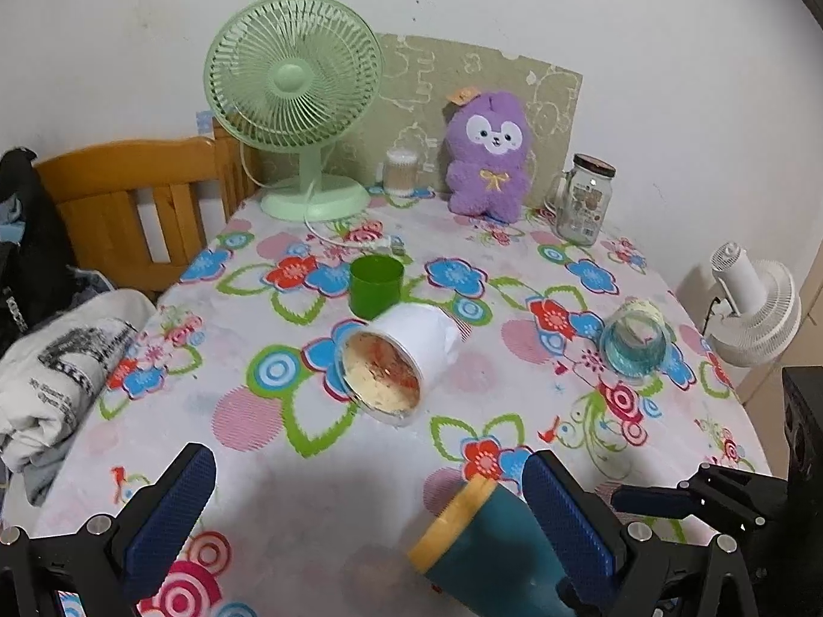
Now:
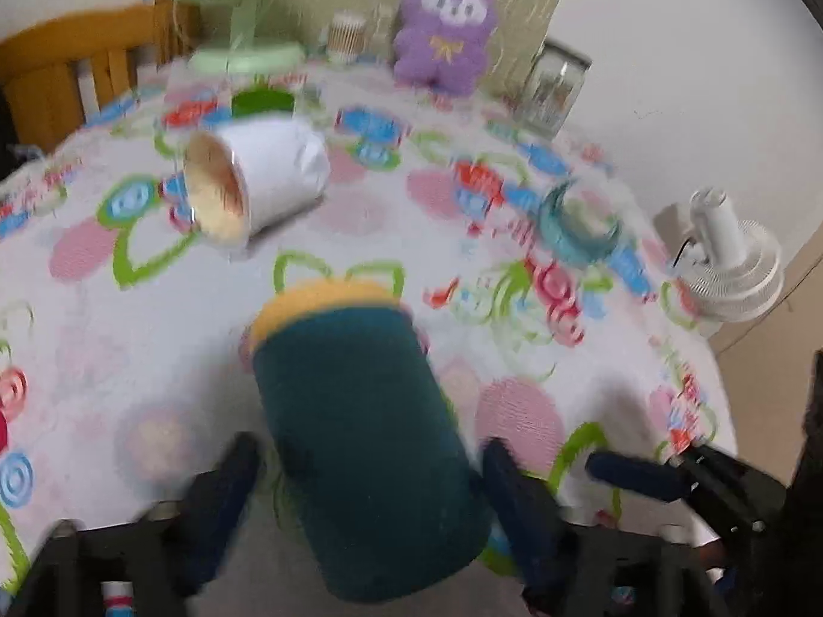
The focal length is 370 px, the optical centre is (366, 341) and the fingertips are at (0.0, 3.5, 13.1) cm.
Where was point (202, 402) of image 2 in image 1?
[407, 543]
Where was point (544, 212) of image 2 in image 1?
[606, 337]
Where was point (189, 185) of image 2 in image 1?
[347, 366]
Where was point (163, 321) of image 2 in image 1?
[356, 484]
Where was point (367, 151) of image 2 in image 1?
[463, 305]
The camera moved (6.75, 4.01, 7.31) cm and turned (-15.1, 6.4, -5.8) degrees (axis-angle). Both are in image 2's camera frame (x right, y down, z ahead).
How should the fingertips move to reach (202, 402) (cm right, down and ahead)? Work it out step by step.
Match in image 1: (407, 543)
Lens distortion: too large to triangulate
Estimated depth ≈ 15.8 cm
Right of the camera ≈ -7.6 cm
Down from the camera ≈ 2.8 cm
Offset = (right, down, depth) - fingertips = (-7.6, 2.8, 15.8) - (0.0, 3.5, 13.1) = (-7.6, -0.7, 2.7) cm
Is that point where the fingertips would close? no
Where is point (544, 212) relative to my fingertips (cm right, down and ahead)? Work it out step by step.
Match in image 1: (606, 337)
Lens distortion: too large to triangulate
Estimated depth ≈ 26.3 cm
Right of the camera ≈ 14.5 cm
Down from the camera ≈ -10.5 cm
Offset = (right, down, depth) - fingertips = (14.5, -10.5, 26.3) - (0.0, 3.5, 13.1) = (14.5, -14.0, 13.2) cm
Is that point where the fingertips would close? no
